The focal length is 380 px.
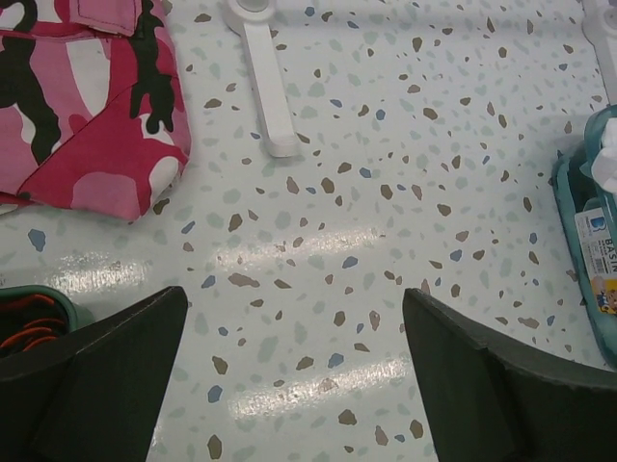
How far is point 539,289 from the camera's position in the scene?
46.6 cm

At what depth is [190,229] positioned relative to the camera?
1.216 ft

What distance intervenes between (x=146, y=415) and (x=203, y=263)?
0.264 meters

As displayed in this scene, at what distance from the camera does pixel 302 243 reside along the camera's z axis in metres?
0.399

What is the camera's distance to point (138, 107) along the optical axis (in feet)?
1.109

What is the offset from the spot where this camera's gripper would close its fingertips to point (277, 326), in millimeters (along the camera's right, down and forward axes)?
(-29, 68, 225)

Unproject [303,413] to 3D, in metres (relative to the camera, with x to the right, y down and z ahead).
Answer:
(-0.011, 0.174, 0.363)

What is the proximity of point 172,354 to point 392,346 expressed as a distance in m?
0.310

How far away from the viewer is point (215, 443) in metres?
0.337

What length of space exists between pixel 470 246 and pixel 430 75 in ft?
0.759

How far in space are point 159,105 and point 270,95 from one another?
0.116 meters

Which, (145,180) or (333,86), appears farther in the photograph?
(333,86)

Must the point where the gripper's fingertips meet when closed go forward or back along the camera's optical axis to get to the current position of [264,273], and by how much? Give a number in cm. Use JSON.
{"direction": "forward", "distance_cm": 23.3}

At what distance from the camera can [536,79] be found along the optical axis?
0.544 meters

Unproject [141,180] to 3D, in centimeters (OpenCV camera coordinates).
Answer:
(-14.6, -4.5, 31.5)

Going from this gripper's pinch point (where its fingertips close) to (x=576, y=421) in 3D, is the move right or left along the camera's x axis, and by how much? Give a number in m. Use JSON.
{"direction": "right", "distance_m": 0.046}

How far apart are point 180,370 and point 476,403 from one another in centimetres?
31.6

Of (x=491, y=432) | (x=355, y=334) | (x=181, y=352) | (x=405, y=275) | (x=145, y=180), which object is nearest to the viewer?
(x=491, y=432)

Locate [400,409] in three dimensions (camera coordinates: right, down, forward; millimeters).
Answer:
(89, 183, 389)

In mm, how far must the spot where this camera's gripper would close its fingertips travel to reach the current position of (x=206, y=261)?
241

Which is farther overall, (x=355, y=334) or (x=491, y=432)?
(x=355, y=334)

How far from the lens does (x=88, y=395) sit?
8.2 cm

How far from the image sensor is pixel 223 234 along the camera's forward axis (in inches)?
14.89

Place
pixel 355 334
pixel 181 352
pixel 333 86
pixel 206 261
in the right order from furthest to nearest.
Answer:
pixel 333 86, pixel 355 334, pixel 206 261, pixel 181 352

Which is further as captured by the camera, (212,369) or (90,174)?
(212,369)

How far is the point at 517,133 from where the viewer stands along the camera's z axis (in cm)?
51.2

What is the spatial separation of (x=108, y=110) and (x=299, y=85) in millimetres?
205
